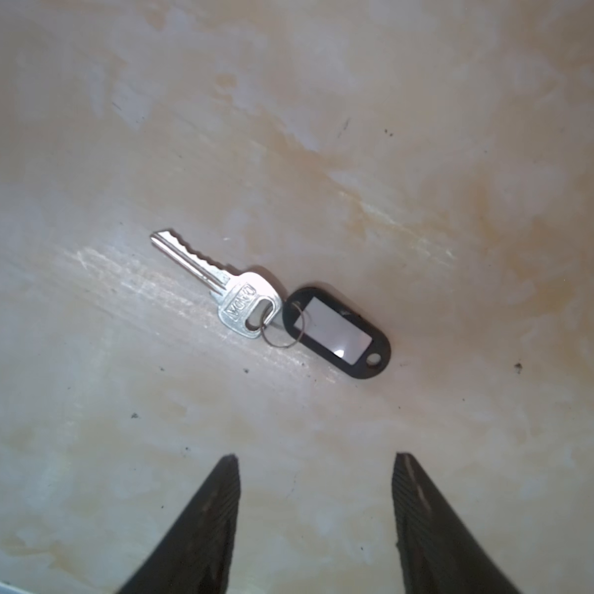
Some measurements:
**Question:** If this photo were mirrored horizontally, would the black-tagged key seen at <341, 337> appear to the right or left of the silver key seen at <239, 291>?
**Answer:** left

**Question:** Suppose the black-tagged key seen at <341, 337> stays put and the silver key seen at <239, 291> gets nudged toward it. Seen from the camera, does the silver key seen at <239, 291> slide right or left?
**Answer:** right

